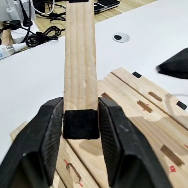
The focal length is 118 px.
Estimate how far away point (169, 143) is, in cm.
19.7
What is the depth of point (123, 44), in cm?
38.9
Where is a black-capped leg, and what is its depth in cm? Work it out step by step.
Pixel: (80, 58)
Endpoints: (64, 69), (96, 69)
Apparent span = 96 - 64 = 32 px
Physical span ~ 2.8 cm
Depth = focal length * physical span / apparent span = 118 * 2.8 / 32 = 10.3 cm
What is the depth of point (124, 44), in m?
0.390
